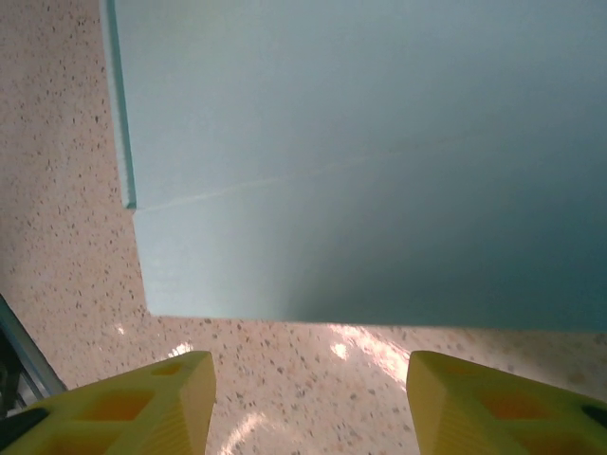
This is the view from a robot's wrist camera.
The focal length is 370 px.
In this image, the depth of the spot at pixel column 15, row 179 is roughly 29.3 cm.
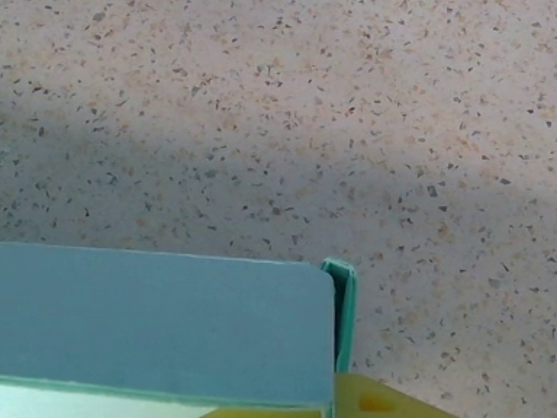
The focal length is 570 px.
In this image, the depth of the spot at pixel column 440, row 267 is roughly 20.3 cm.
